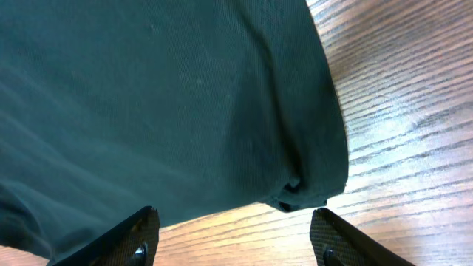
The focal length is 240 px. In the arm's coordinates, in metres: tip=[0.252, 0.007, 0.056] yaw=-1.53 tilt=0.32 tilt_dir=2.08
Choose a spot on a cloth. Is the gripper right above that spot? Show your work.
Cloth: pixel (170, 108)
Where the gripper would land: (265, 133)
Offset right in the picture ≈ -0.065 m
Offset up in the picture ≈ 0.007 m
Picture right, in the arm's axes = (cos(yaw), sin(yaw)) = (cos(-1.53), sin(-1.53)) = (0.041, -0.999)
Picture up, in the arm's axes = (-sin(yaw), cos(yaw)) = (0.999, 0.041)
Move = offset right * picture right + offset up * picture up = -0.065 * (0.041, -0.999) + 0.007 * (0.999, 0.041) = (0.004, 0.065) m
Goal = tip + move = (0.252, 0.007) + (0.004, 0.065) = (0.256, 0.072) m
Distance to move = sqrt(0.004^2 + 0.065^2) = 0.065 m
Lined up (within 0.02 m)? 0.065 >= 0.02, so no
